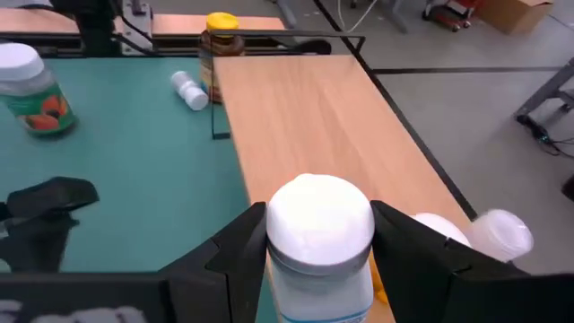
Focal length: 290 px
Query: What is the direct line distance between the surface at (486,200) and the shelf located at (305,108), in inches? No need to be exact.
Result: Around 70 in, point to point.
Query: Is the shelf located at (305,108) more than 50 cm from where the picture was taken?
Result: nope
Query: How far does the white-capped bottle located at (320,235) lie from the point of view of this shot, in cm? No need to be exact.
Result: 9 cm from the camera.
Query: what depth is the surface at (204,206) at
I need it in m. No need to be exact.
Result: I'd estimate 0.39 m.
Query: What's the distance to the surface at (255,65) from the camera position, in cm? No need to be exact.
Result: Its depth is about 35 cm.
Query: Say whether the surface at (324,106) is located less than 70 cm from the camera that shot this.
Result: yep
